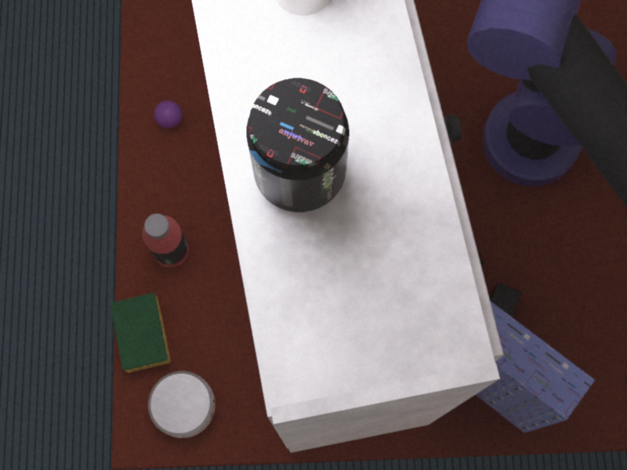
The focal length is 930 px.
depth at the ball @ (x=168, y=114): 1.32 m
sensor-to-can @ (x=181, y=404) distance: 1.21 m
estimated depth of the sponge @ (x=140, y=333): 1.24 m
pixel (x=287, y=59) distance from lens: 0.83 m
